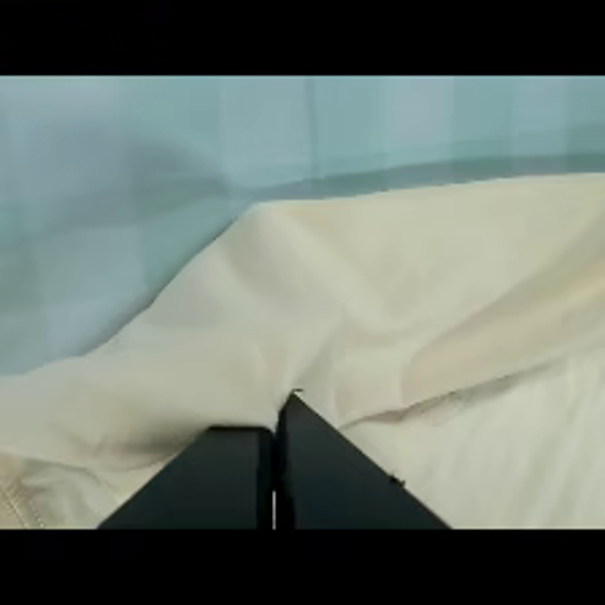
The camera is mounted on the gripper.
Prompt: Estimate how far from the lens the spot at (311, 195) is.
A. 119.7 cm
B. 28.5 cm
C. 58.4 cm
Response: B. 28.5 cm

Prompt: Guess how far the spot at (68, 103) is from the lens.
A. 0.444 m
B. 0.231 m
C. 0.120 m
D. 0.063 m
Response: B. 0.231 m

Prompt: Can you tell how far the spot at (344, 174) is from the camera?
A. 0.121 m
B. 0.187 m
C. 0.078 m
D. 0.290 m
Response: D. 0.290 m

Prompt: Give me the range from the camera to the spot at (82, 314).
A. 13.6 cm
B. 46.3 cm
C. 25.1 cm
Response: C. 25.1 cm

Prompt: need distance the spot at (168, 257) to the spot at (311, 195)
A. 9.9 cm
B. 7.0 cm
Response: B. 7.0 cm

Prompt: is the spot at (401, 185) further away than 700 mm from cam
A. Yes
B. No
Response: B. No

